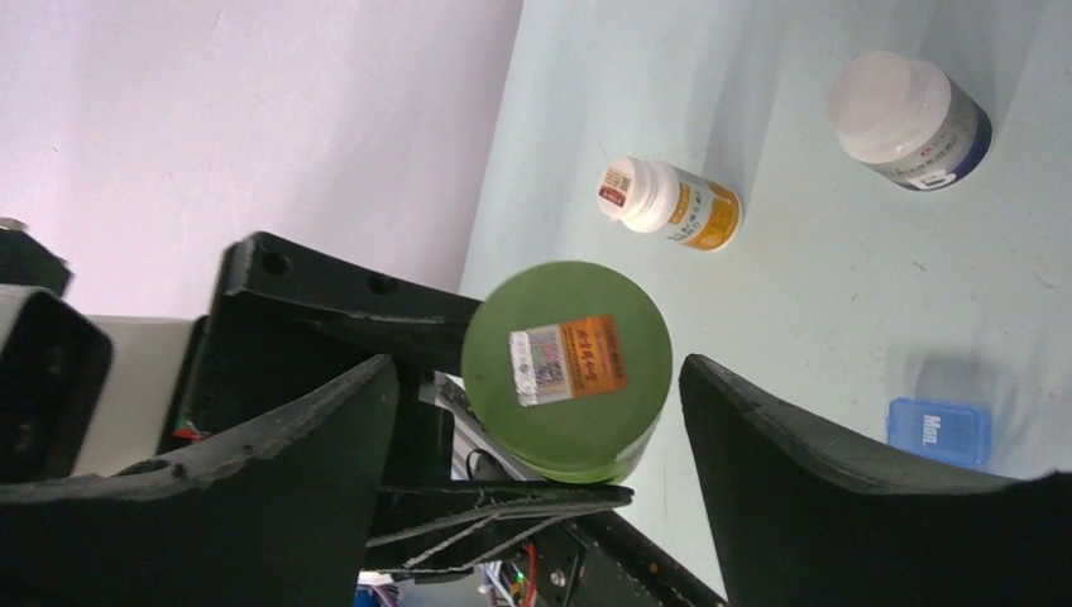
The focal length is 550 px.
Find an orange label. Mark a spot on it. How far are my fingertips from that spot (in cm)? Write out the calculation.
Where the fingertips would meet: at (538, 368), depth ≈ 14.9 cm
Orange label: at (589, 334), depth ≈ 12.5 cm
Forward = object depth − fingertip depth = 12.5 − 14.9 = -2.4 cm
Right of the fingertips ≈ 1.2 cm
Down from the fingertips ≈ -1.0 cm
Straight-line distance = √(forward² + right² + down²) = √((-2.4)² + 1.2² + (-1.0)²) = 2.9 cm
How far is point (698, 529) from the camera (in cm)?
39.4
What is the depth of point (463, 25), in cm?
72.7
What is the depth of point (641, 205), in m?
0.348
